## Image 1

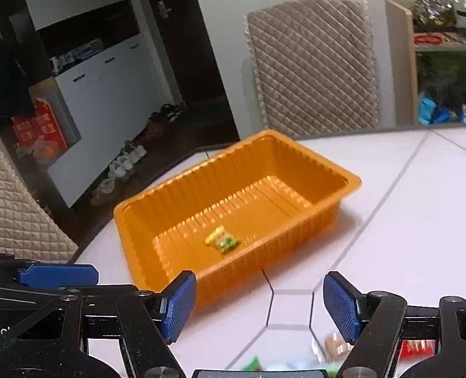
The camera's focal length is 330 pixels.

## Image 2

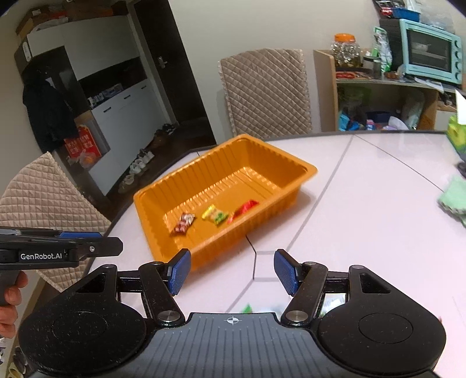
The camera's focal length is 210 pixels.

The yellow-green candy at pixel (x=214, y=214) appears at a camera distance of 0.38 m.
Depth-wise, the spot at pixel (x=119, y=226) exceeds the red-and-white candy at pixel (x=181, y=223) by 0.08 m.
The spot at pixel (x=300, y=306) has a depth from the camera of 0.06 m.
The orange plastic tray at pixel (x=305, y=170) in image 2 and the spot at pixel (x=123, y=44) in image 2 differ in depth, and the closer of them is the orange plastic tray at pixel (x=305, y=170) in image 2.
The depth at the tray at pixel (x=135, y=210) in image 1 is 0.48 m.
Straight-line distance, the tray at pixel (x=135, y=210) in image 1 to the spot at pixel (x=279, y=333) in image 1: 0.28 m.
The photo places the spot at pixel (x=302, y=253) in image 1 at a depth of 0.39 m.
